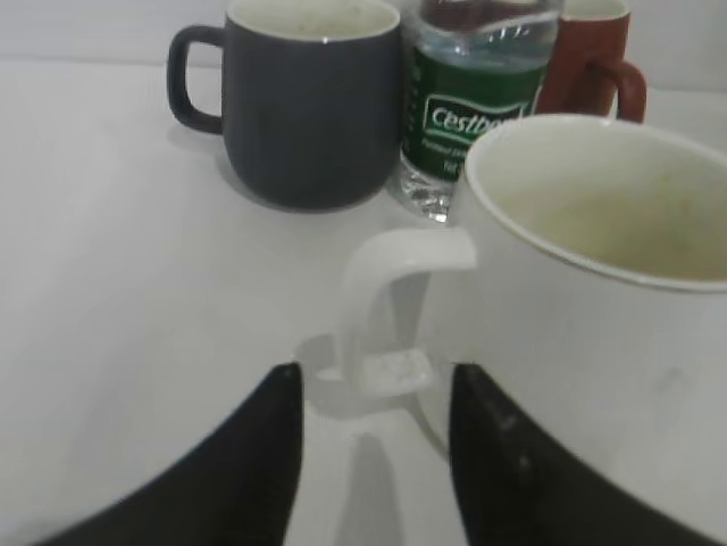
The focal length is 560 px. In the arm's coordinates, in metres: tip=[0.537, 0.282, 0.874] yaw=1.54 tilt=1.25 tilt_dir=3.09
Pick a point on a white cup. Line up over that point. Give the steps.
White cup: at (591, 308)
Where the gripper would land: (358, 521)
Gap right in the picture ~ 0.045 m
Gap up in the picture ~ 0.011 m
Picture right, in the arm's axes = (cos(yaw), sin(yaw)) = (cos(1.54), sin(1.54)) = (0.031, 1.000)
Picture up, in the arm's axes = (-sin(yaw), cos(yaw)) = (-1.000, 0.031)
Move = gap right * picture right + gap up * picture up = 0.045 * (0.031, 1.000) + 0.011 * (-1.000, 0.031) = (-0.010, 0.045) m
Goal = tip + move = (0.537, 0.282) + (-0.010, 0.045) = (0.527, 0.327) m
Length of the move = sqrt((-0.010)**2 + 0.045**2) = 0.046 m
Lined up before the move (within 0.02 m)? 0.046 >= 0.02, so no
